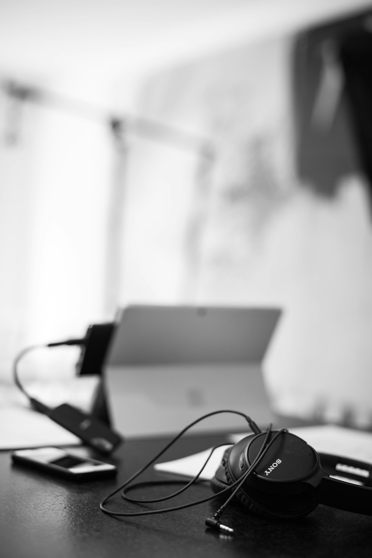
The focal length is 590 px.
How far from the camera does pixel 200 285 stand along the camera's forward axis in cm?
418

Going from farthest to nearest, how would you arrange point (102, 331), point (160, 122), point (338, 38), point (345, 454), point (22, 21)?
point (160, 122)
point (22, 21)
point (338, 38)
point (102, 331)
point (345, 454)

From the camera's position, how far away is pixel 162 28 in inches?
157

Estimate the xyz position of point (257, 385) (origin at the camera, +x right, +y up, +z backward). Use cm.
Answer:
(18, -26, -147)

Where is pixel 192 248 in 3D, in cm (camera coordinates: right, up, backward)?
(4, 22, -427)

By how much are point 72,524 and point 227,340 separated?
2.62 ft

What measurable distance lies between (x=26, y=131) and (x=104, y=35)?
3.24 ft

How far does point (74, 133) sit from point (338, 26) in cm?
216

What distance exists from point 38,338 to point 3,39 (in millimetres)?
2150

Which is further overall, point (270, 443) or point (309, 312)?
point (309, 312)

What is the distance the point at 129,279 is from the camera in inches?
182

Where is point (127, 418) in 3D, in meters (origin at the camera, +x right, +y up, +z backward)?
(-0.12, -0.29, -1.24)

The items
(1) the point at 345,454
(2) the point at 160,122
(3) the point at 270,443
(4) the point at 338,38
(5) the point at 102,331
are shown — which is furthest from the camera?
(2) the point at 160,122

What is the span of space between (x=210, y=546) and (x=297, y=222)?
307cm

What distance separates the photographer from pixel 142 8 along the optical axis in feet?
12.0

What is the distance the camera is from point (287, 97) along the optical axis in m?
3.70

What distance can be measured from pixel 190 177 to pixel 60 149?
1.09m

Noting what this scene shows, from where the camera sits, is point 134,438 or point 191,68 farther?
point 191,68

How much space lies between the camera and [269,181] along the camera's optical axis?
3734 mm

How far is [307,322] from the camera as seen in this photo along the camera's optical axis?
3.52m

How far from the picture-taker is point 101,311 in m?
4.38

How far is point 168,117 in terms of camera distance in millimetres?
4588
